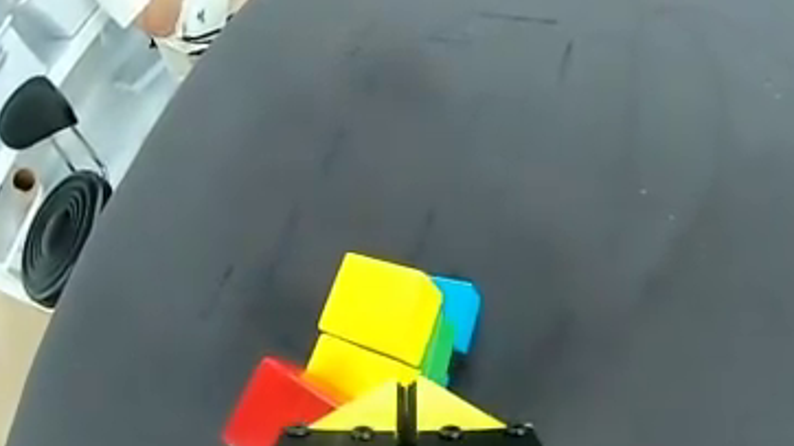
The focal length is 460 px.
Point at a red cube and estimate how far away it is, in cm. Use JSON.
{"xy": [279, 400], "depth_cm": 11.8}
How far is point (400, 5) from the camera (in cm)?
36.1
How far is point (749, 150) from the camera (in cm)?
21.9
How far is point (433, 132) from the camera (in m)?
0.291
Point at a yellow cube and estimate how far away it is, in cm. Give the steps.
Pixel: (380, 308)
Edges: (368, 347), (398, 267)
Apparent span = sqrt((398 - 368)^2 + (347 - 267)^2) = 85 px
Actual span ≈ 2.9 cm
Depth = focal length * actual span / apparent span = 460 * 2.9 / 85 = 15.7 cm
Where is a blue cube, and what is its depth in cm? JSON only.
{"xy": [459, 295], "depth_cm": 20.9}
